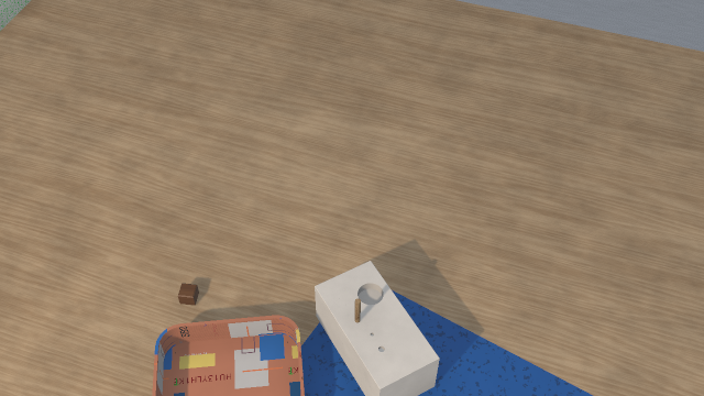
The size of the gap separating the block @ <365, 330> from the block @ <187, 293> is 15.9 cm.
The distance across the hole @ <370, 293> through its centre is 3.2 cm.
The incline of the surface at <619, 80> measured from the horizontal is 0 degrees.
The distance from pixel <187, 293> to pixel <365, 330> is 24.9 cm.
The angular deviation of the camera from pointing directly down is 40 degrees.
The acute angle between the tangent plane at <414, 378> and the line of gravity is 0 degrees.
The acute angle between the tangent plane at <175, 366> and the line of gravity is 90 degrees.
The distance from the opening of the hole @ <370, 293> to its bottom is 1.3 cm.
